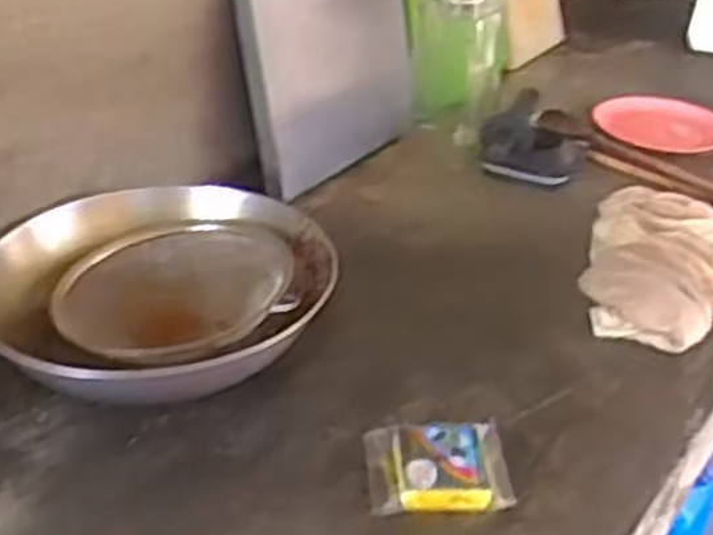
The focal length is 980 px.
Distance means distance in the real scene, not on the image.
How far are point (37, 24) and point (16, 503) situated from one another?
47.1cm

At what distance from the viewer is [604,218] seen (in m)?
1.188

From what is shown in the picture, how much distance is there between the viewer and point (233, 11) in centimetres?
116.4

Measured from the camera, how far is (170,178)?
47.32 inches

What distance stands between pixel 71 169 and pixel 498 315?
0.502 meters

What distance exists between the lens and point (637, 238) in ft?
3.610

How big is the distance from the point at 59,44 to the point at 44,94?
5.6cm

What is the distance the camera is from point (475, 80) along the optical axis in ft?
4.269

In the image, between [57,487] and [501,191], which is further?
[501,191]

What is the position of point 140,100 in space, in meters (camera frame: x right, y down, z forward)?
(-0.255, -0.197, 1.117)

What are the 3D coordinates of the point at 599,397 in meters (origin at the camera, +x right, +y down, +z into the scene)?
(0.231, 0.124, 0.988)

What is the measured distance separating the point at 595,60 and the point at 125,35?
87.6cm

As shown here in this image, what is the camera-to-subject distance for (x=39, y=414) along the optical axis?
3.036 ft

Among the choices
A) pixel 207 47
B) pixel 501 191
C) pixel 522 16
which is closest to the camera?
pixel 207 47

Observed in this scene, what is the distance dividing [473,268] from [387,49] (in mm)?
386

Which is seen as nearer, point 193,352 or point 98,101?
point 193,352

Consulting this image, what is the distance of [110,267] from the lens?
1.069 m

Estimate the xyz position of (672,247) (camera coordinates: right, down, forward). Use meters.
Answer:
(0.340, -0.024, 1.111)

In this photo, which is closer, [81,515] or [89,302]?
[81,515]

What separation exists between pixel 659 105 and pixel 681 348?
584 mm

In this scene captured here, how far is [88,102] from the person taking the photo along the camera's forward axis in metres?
1.053

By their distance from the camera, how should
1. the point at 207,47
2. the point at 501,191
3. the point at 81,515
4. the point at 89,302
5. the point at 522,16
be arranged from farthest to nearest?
the point at 522,16
the point at 501,191
the point at 207,47
the point at 89,302
the point at 81,515

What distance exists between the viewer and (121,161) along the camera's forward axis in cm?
112.4
